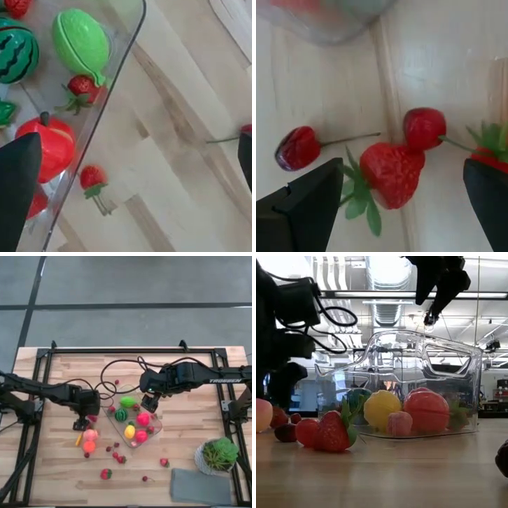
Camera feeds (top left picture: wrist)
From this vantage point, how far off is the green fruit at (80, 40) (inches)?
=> 11.3 inches
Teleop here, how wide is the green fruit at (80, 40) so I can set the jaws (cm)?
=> 6.8 centimeters
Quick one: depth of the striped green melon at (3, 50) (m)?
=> 0.266 meters
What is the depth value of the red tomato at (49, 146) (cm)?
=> 26.2 centimeters
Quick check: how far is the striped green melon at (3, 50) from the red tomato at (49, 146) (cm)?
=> 9.4 centimeters
